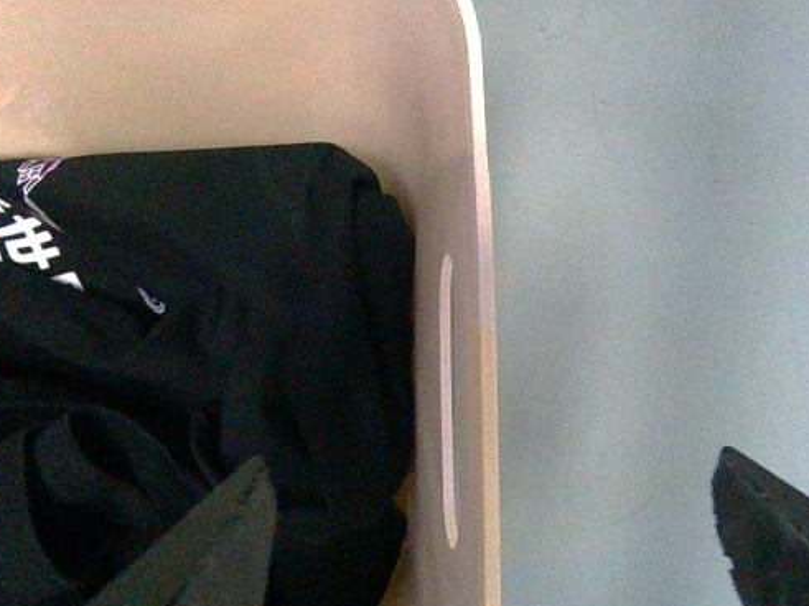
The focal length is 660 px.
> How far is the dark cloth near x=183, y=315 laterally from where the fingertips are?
Estimate: 120 mm to the left.
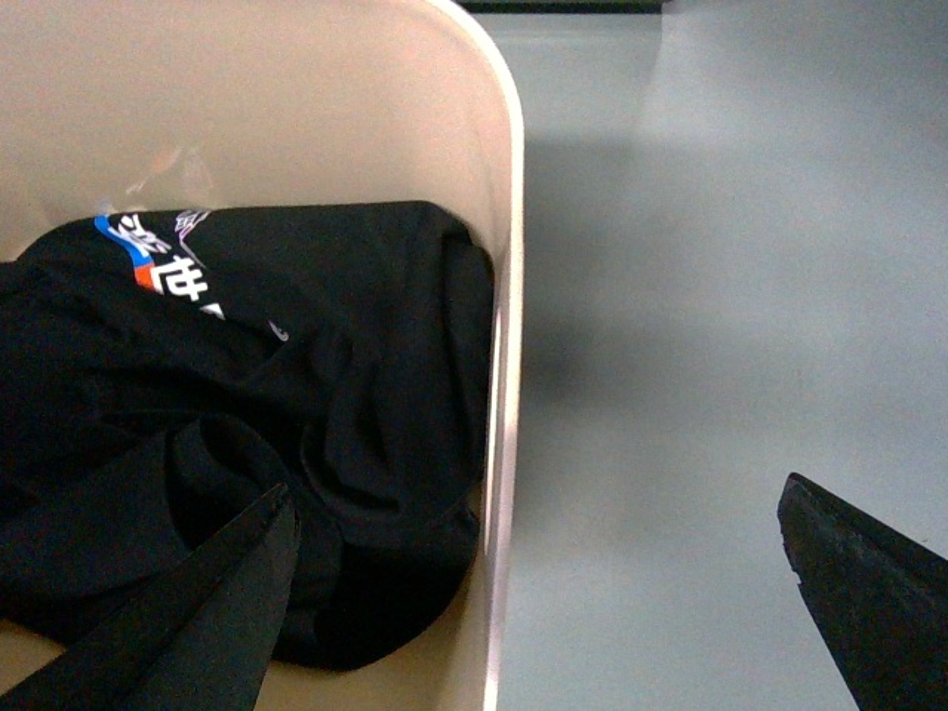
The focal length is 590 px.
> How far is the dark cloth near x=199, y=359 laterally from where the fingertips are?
Estimate: 158 mm to the left.
